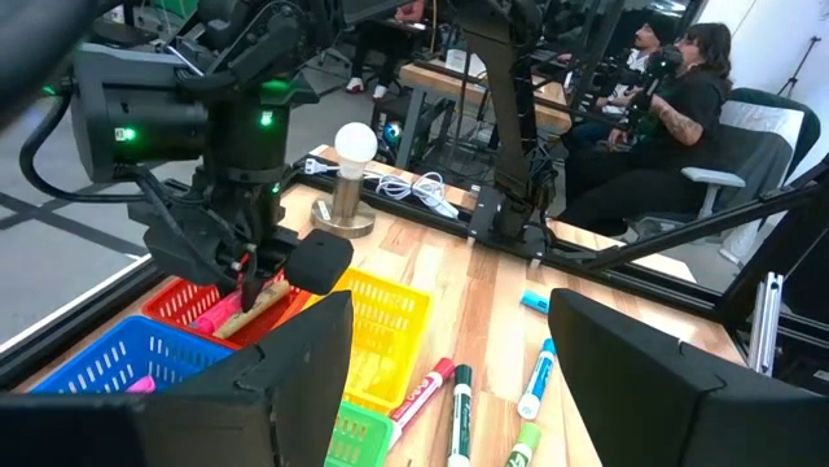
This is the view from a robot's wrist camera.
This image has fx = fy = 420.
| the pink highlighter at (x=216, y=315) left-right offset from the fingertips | Left: 192 millimeters. |
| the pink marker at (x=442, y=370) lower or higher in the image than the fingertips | Lower. |
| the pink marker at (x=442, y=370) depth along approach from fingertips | 257 millimeters. |
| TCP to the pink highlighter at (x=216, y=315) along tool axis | 234 millimeters. |
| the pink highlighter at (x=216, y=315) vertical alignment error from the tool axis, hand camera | Down: 140 millimeters. |
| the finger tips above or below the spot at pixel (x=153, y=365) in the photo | Above. |
